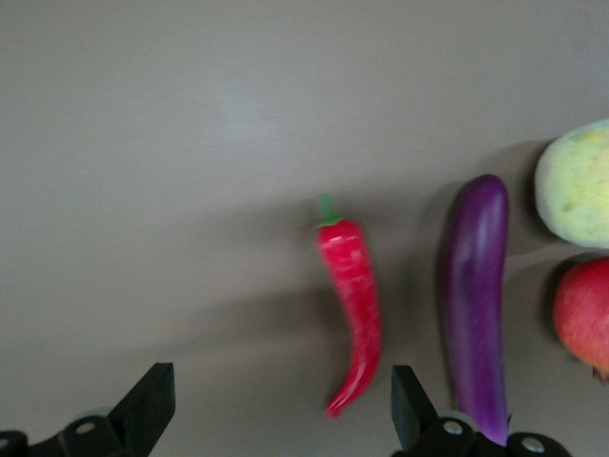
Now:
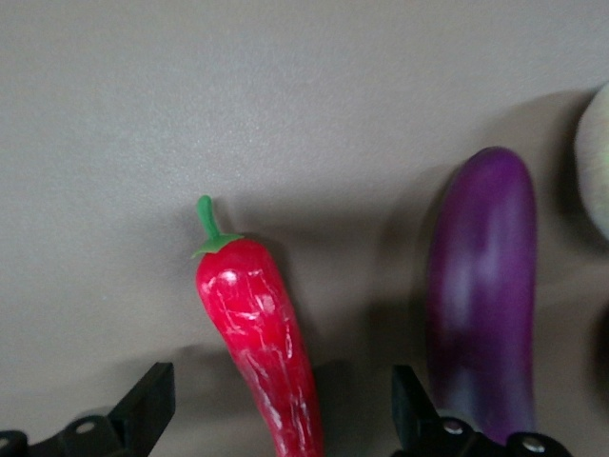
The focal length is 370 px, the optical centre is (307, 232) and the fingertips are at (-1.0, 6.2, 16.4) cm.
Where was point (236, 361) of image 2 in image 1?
[336, 286]
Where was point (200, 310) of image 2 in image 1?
[311, 260]
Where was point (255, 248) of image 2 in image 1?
[353, 225]
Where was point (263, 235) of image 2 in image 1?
[351, 217]
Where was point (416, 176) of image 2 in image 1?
[440, 187]
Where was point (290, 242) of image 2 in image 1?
[366, 220]
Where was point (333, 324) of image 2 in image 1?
[389, 270]
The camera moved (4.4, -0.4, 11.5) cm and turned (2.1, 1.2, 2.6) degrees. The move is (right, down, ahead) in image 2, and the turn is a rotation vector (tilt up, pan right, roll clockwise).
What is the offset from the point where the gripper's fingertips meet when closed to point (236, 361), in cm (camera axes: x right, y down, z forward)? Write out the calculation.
Match in image 1: (336, 286)
Lens distortion: small
Corrected for the turn = (336, 286) rotated by (-2.1, -1.2, -2.6) degrees = (331, 299)
Parallax in x = 331 - 236 = 95 px
Pixels from centre = 331 - 307 = 24 px
Depth = (focal length * move right - pixels from centre * move ahead) / parallax = (370 * 4.4 - 24 * 11.5) / 95 = (1628 - 276) / 95 = 1352 / 95 = 14.2 cm
Right of the camera = (x - centre x) * depth / focal length = (236 - 307) * 14.2 / 370 = -2.7 cm
Down from the camera = (y - centre y) * depth / focal length = (361 - 232) * 14.2 / 370 = 5.0 cm
Offset = (right, down, depth) - fingertips = (-2.7, 5.0, 14.2) - (-1.0, 6.2, 16.4) = (-1.7, -1.2, -2.2) cm
Between the fingers? maybe
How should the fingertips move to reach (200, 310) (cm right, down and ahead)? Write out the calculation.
Match in image 1: (311, 260)
Lens distortion: small
Corrected for the turn = (311, 260) rotated by (-2.1, -1.2, -2.6) degrees = (305, 274)
Parallax in x = 305 - 200 = 105 px
Pixels from centre = 305 - 307 = -2 px
Depth = (focal length * move right - pixels from centre * move ahead) / parallax = (370 * 4.4 - (-2) * 11.5) / 105 = (1628 - (-23)) / 105 = 1651 / 105 = 15.7 cm
Right of the camera = (x - centre x) * depth / focal length = (200 - 307) * 15.7 / 370 = -4.5 cm
Down from the camera = (y - centre y) * depth / focal length = (310 - 232) * 15.7 / 370 = 3.3 cm
Offset = (right, down, depth) - fingertips = (-4.5, 3.3, 15.7) - (-1.0, 6.2, 16.4) = (-3.5, -2.9, -0.7) cm
Between the fingers? no
